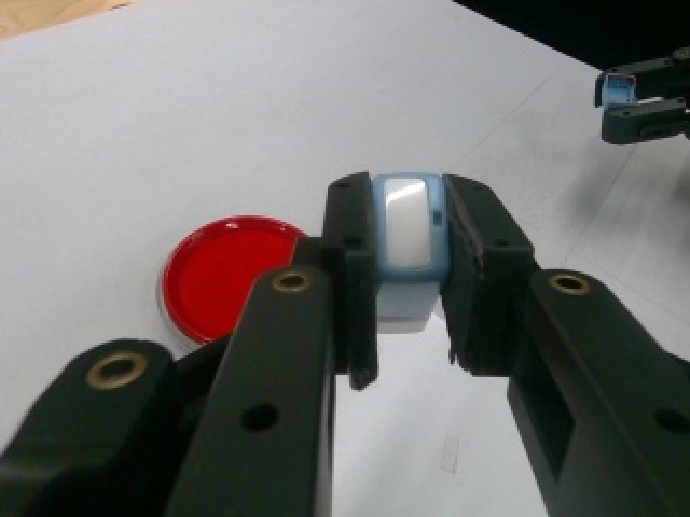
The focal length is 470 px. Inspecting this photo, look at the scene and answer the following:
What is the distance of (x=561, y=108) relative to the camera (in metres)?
0.38

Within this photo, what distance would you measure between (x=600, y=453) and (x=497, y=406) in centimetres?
16.6

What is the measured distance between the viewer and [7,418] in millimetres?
185

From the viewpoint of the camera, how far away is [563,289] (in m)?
0.08

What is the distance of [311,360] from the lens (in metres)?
0.06

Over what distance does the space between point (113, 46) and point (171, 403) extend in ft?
1.16

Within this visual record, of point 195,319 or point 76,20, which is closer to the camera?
point 195,319

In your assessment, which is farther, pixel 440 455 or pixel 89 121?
pixel 89 121

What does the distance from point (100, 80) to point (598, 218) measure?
0.34 meters

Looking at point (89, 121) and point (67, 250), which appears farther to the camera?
point (89, 121)

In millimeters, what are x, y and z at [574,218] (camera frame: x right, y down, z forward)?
(149, -26, 295)

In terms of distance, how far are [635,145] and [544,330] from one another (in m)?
0.36

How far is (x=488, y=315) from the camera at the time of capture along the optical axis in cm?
8.7

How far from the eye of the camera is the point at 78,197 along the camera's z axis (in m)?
0.26

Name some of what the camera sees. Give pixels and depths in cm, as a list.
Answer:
- blue-white block [408,229]: 10.3 cm
- red dish [223,272]: 22.2 cm

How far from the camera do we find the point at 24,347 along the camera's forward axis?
20.3 centimetres

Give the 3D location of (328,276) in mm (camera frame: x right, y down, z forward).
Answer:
(-3, 3, 82)

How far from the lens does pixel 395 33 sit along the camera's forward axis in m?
0.42
